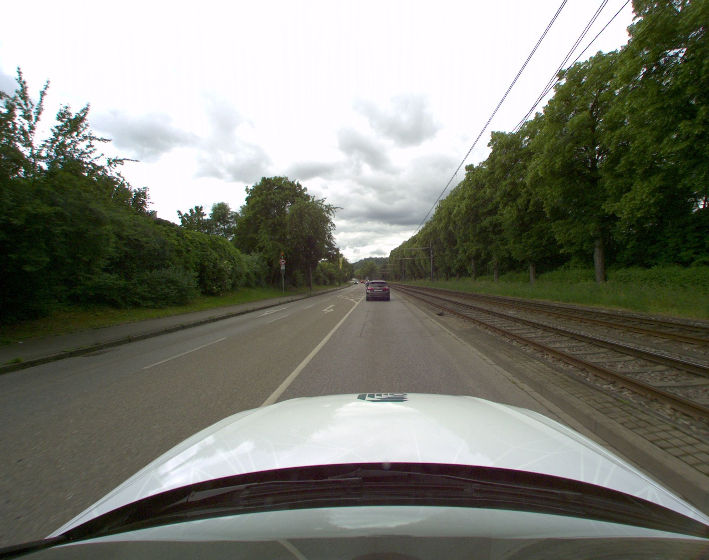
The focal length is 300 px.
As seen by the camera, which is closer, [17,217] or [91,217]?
[17,217]

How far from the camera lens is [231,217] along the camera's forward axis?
159 feet

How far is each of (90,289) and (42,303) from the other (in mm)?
2299

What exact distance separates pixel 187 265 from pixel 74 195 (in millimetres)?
10672

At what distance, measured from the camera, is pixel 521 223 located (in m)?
25.4

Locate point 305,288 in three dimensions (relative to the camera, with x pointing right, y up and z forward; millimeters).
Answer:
(-7621, -1362, 49693)

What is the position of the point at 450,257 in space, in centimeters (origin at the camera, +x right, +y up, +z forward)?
(1609, 381, 4972)

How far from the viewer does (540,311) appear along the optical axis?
1256cm

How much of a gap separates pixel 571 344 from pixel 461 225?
98.9 ft

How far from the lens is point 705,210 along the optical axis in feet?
39.8

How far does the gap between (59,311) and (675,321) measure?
2064cm

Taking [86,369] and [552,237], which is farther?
[552,237]

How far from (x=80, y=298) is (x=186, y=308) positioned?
428 centimetres

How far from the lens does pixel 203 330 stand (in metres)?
11.2

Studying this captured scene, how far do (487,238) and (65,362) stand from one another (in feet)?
115

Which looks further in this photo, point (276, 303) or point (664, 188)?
point (276, 303)

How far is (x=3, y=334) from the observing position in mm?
9738

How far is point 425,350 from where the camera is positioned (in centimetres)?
651

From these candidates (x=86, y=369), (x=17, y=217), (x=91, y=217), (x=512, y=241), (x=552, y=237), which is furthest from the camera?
(x=512, y=241)

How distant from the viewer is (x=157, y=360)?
264 inches

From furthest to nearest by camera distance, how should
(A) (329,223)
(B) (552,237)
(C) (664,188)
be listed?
(A) (329,223), (B) (552,237), (C) (664,188)

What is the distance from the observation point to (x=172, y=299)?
16.8 m

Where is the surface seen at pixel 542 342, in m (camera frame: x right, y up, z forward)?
(4.76, -1.56, 7.34)
